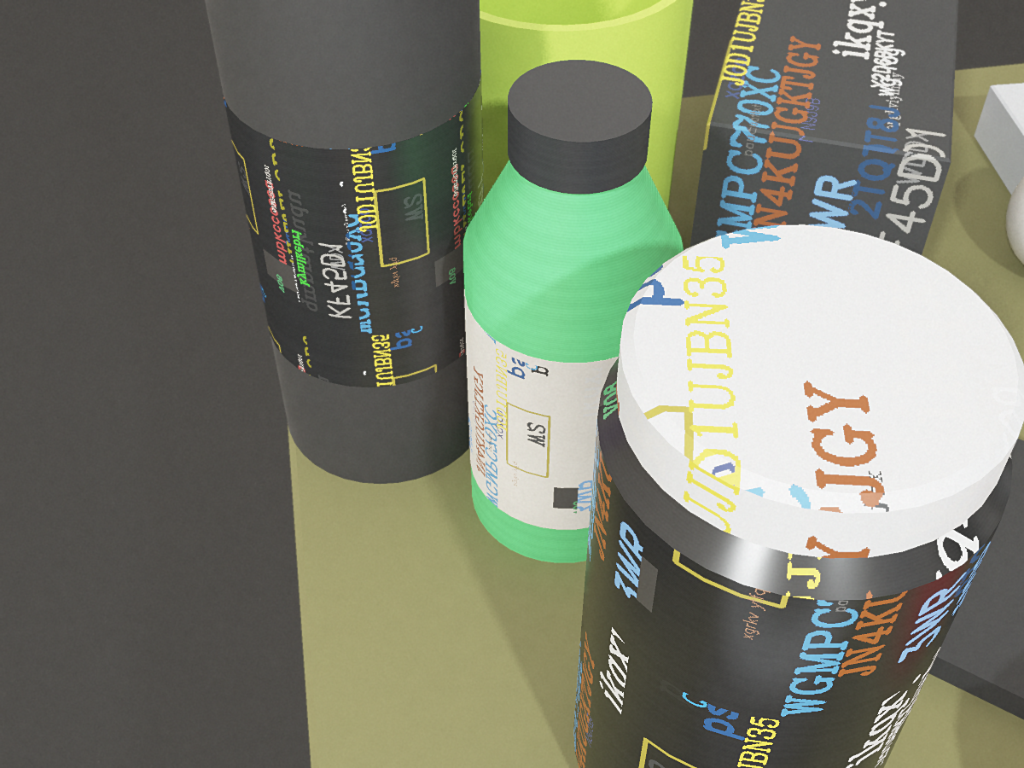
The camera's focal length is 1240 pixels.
Euclidean distance the box located at (831, 119) to point (974, 324)	16.1 centimetres
depth margin the box located at (831, 119) over point (672, 661)	13.2 centimetres
3D dist the bottle located at (555, 296) to the jar located at (787, 501)	10.0 centimetres
extra camera distance point (41, 651) compared to the bottle located at (555, 296)	108.3 centimetres
